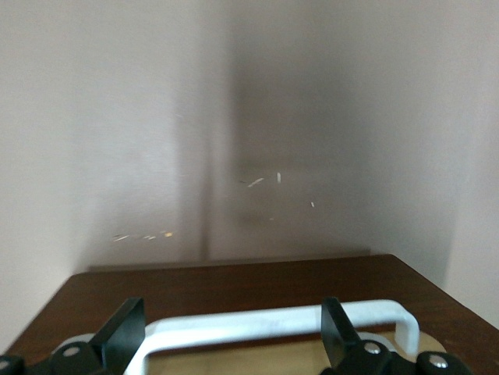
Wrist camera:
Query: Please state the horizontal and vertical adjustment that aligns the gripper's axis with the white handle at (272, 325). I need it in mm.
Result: 23 mm to the right, 25 mm down
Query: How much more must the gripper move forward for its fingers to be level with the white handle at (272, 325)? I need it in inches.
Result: Roughly 0.9 in
